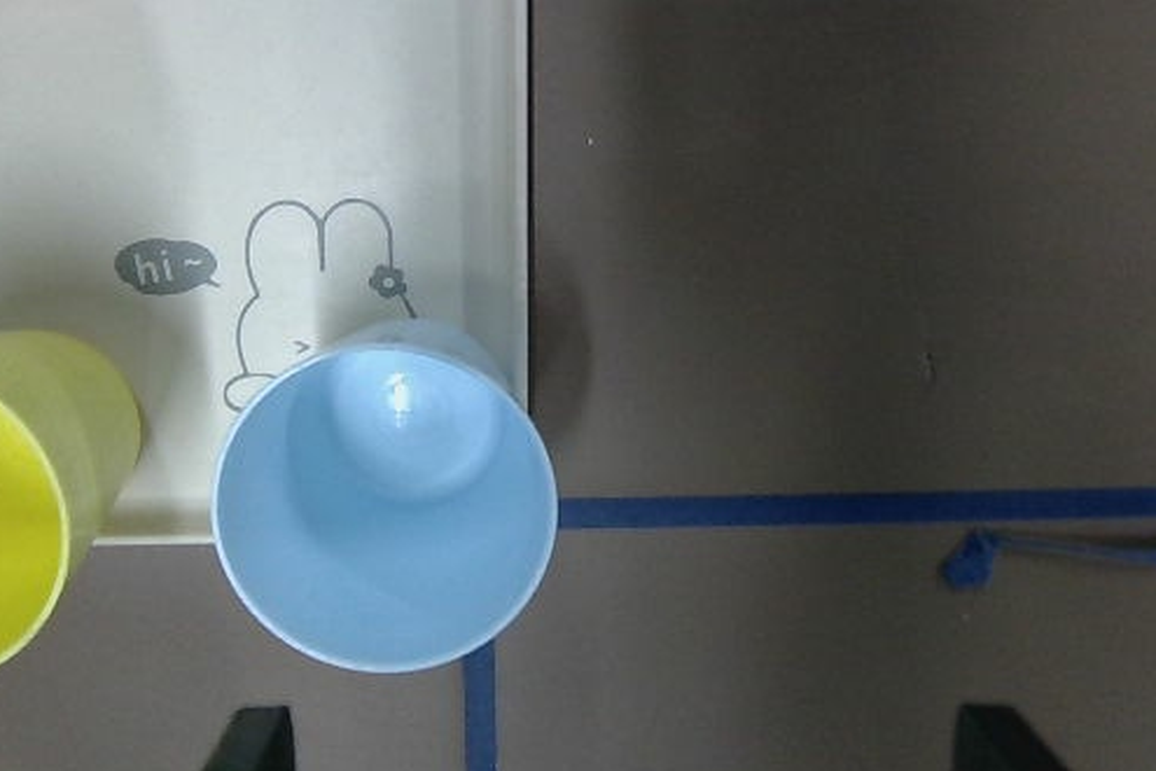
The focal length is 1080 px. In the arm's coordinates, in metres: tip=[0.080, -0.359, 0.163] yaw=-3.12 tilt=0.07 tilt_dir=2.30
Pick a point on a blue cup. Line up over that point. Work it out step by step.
Blue cup: pixel (386, 508)
Going straight down, the gripper lands at: (567, 433)
Offset right in the image ≈ -0.053 m
Offset up in the image ≈ -0.016 m
Image right, in the arm's axes = (cos(yaw), sin(yaw)) = (cos(-3.12), sin(-3.12)) = (-1.000, -0.022)
Image up, in the arm's axes = (-sin(yaw), cos(yaw)) = (0.022, -1.000)
Move = offset right · image right + offset up · image up = -0.053 · (-1.000, -0.022) + (-0.016) · (0.022, -1.000) = (0.053, 0.017) m
Goal = tip + move = (0.080, -0.359) + (0.053, 0.017) = (0.133, -0.342) m
Distance to move = √(0.053² + 0.017²) = 0.056 m
Lined up before moving (within 0.02 m)? 0.056 ≥ 0.02, so no
